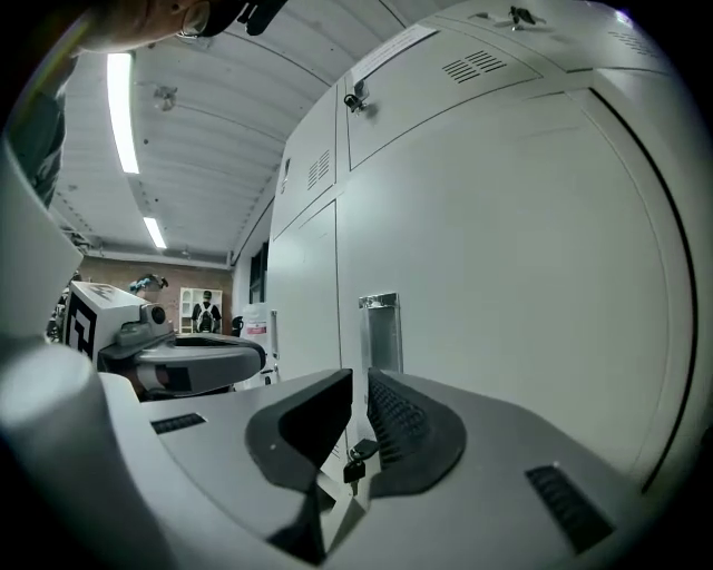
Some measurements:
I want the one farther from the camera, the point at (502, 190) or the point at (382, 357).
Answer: point at (382, 357)
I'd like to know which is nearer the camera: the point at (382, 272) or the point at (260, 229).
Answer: point at (382, 272)
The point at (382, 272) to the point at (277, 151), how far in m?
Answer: 2.059
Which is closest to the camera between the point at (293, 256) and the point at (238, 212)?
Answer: point at (293, 256)
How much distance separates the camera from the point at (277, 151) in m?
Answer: 1.394
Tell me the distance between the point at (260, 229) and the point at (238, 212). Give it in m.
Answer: 0.465
